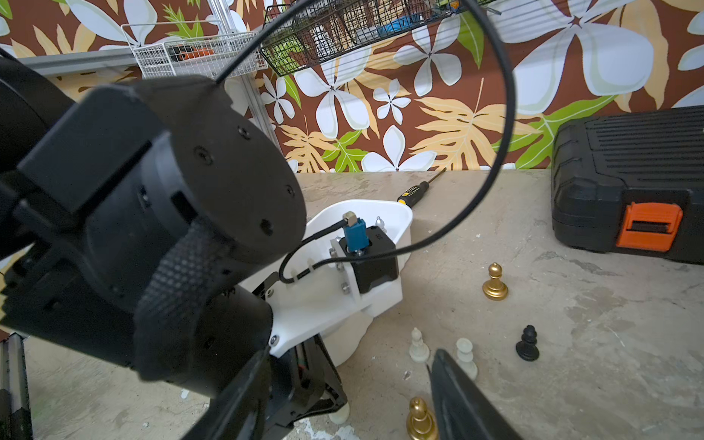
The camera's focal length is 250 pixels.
Depth comparison of the point at [107, 132] and the point at [293, 88]: the farther is the point at [293, 88].
The point at [95, 125] sits 7 cm from the camera.
The camera's distance to the point at [506, 226] comes out to 38 cm.
The distance from the point at [107, 132] to the point at [106, 166] is 1 cm.
The camera sees the point at [606, 282] at a depth of 27 cm.
The distance between the lens and the point at [106, 166] is 7 cm.
